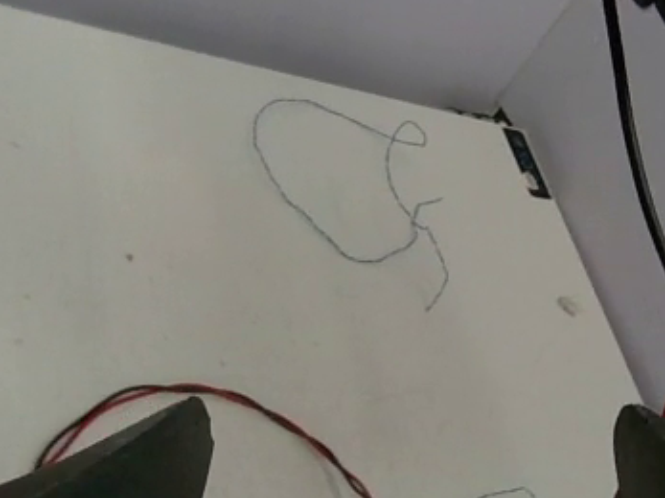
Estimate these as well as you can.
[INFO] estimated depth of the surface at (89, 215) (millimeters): 594
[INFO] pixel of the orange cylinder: Not in the image.
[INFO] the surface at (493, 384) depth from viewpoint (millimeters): 654
